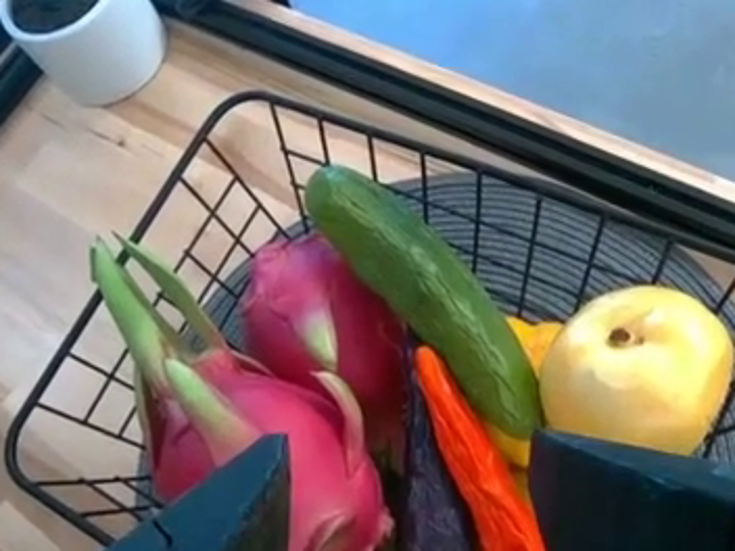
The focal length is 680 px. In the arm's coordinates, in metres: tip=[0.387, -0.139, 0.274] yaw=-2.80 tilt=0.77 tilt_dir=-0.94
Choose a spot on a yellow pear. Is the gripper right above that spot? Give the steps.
Yellow pear: pixel (635, 364)
Spot straight below the gripper: (498, 548)
Offset right in the image ~ 0.060 m
Offset up in the image ~ 0.065 m
Image right, in the arm's axes = (cos(yaw), sin(yaw)) = (cos(-2.80), sin(-2.80)) = (-0.942, -0.335)
Image up, in the arm's axes = (-sin(yaw), cos(yaw)) = (0.335, -0.942)
Move = offset right * image right + offset up * image up = 0.060 * (-0.942, -0.335) + 0.065 * (0.335, -0.942) = (-0.035, -0.081) m
Goal = tip + move = (0.387, -0.139) + (-0.035, -0.081) = (0.352, -0.220) m
Length of the move = sqrt((-0.035)**2 + (-0.081)**2) = 0.088 m
Lined up (within 0.02 m)? 0.088 >= 0.02, so no
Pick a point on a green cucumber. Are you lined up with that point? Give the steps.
Green cucumber: pixel (420, 291)
Spot straight below the gripper: (498, 548)
Offset right in the image ~ -0.026 m
Offset up in the image ~ 0.113 m
Image right, in the arm's axes = (cos(yaw), sin(yaw)) = (cos(-2.80), sin(-2.80)) = (-0.942, -0.335)
Image up, in the arm's axes = (-sin(yaw), cos(yaw)) = (0.335, -0.942)
Move = offset right * image right + offset up * image up = -0.026 * (-0.942, -0.335) + 0.113 * (0.335, -0.942) = (0.062, -0.098) m
Goal = tip + move = (0.387, -0.139) + (0.062, -0.098) = (0.449, -0.237) m
Length of the move = sqrt(0.062**2 + (-0.098)**2) = 0.116 m
Lined up (within 0.02 m)? 0.116 >= 0.02, so no
